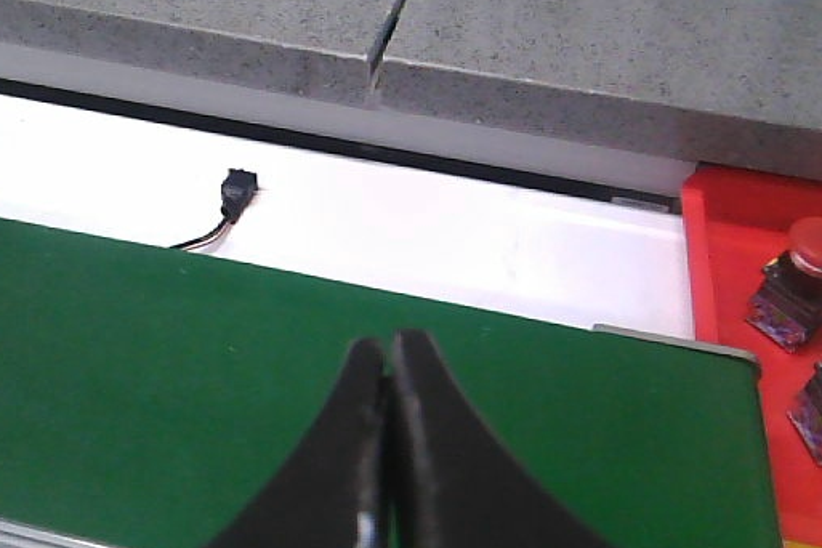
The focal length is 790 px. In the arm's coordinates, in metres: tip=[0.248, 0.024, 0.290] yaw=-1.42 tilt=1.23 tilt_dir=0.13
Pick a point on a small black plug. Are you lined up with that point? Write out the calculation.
Small black plug: pixel (239, 185)
Going straight down, the gripper lands: below the image
Gap right in the image ≈ -0.094 m
Gap up in the image ≈ 0.340 m
Image right, in the arm's axes = (cos(yaw), sin(yaw)) = (cos(-1.42), sin(-1.42)) = (0.150, -0.989)
Image up, in the arm's axes = (-sin(yaw), cos(yaw)) = (0.989, 0.150)
Move = gap right · image right + gap up · image up = -0.094 · (0.150, -0.989) + 0.340 · (0.989, 0.150) = (0.322, 0.144) m
New position = tip + move = (0.248, 0.024) + (0.322, 0.144) = (0.570, 0.168) m
Length of the move = √(0.322² + 0.144²) = 0.353 m
Lined up (within 0.02 m)? 0.353 ≥ 0.02, so no
